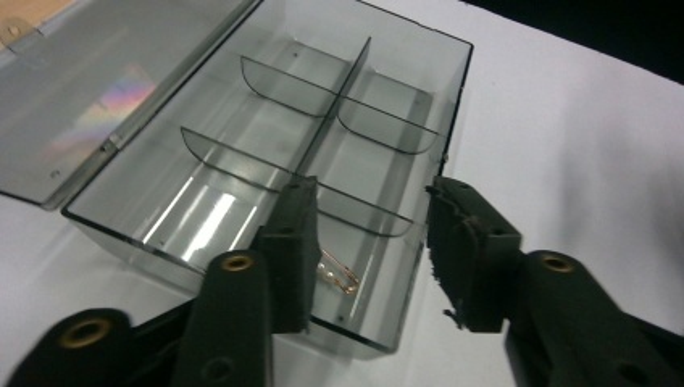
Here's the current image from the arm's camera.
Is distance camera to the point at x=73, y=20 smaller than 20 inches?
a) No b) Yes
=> b
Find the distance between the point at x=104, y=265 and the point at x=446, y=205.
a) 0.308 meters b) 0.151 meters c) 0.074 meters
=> b
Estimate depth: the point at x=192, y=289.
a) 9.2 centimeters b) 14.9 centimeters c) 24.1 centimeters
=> b
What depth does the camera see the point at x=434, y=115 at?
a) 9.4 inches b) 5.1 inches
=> a
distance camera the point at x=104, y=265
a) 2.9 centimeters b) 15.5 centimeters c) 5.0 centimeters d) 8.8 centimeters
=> b
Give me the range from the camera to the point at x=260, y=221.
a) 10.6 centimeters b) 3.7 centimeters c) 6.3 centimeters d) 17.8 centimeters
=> d
